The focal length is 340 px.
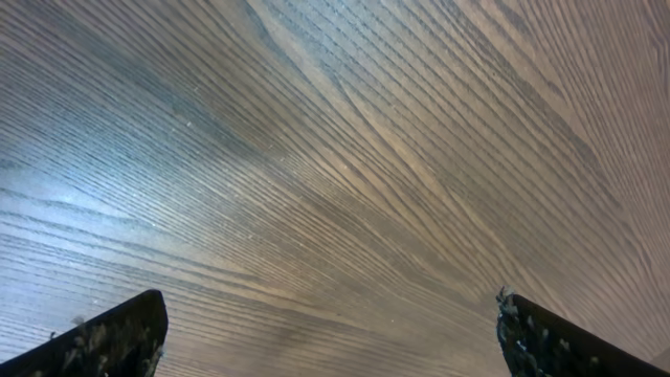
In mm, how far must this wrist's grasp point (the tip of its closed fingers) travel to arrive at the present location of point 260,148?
159

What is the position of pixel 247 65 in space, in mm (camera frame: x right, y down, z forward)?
(-53, -75, 205)

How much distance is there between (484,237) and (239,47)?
0.926 feet

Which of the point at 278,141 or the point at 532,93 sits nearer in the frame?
the point at 278,141

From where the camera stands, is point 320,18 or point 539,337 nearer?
point 539,337

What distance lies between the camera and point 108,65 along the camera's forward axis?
0.186 metres

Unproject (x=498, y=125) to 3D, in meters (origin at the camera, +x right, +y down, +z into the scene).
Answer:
(0.133, -0.052, 0.278)

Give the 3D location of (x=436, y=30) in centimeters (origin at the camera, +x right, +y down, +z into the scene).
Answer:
(6.7, -10.5, 22.6)

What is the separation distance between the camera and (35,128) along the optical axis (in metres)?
0.191

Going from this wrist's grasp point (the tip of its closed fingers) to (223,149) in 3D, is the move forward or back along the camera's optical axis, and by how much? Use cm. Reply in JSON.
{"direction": "forward", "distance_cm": 13.1}

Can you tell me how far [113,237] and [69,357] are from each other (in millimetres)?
203

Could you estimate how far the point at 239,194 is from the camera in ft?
0.806

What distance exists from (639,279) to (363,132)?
1.621ft

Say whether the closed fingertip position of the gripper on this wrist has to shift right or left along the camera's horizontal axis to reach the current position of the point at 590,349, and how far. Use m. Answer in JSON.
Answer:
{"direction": "right", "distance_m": 0.050}

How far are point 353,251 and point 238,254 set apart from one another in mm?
99

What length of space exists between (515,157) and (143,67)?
0.959ft

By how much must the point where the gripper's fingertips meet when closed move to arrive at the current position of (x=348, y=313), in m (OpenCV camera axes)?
(0.013, 0.092, 0.247)

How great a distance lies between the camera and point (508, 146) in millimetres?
291

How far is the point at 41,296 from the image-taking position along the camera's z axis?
24.3cm

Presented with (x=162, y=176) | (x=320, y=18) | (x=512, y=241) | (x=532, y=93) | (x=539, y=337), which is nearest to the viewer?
(x=539, y=337)

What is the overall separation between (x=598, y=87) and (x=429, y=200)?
0.562 feet

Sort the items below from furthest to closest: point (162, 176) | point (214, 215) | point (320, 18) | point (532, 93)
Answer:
point (532, 93) → point (214, 215) → point (162, 176) → point (320, 18)

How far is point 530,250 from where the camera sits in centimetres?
37.3

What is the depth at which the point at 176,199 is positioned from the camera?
0.235 m

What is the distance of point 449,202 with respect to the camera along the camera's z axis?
30.5 centimetres

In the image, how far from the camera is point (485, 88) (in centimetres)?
25.7

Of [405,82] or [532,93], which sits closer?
[405,82]
